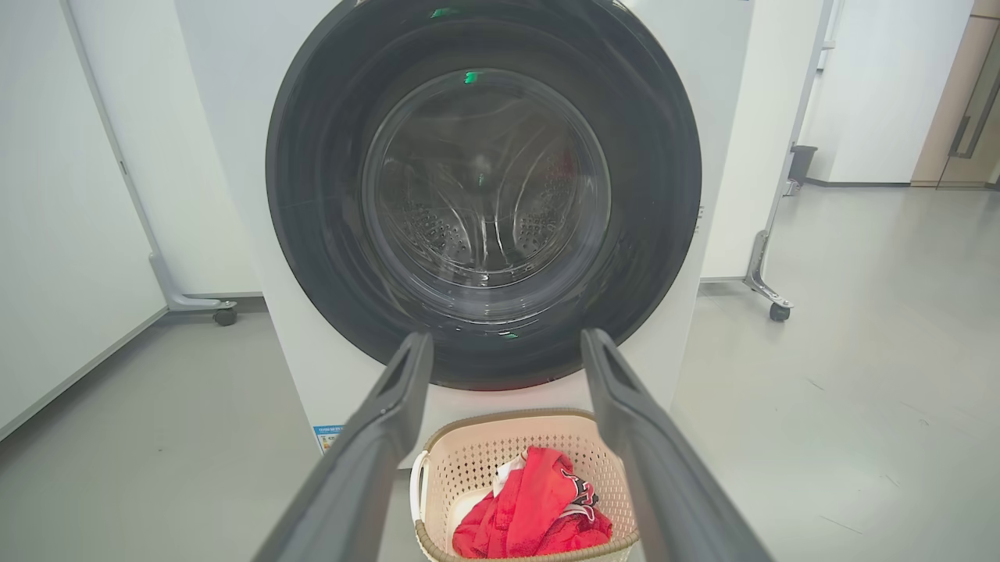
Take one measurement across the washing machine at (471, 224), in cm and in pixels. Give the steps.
Real size ≈ 53.1 cm
Endpoints: (243, 224), (708, 224)
Size in pixels = 708 - 243 = 465 px
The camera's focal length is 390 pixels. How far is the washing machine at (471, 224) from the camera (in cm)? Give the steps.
Depth = focal length × real size / size in pixels = 390 × 53.1 / 465 = 44.5 cm
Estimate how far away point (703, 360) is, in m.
0.87
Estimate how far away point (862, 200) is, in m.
2.23
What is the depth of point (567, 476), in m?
0.49
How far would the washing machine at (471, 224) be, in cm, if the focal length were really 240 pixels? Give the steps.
Depth = focal length × real size / size in pixels = 240 × 53.1 / 465 = 27.4 cm
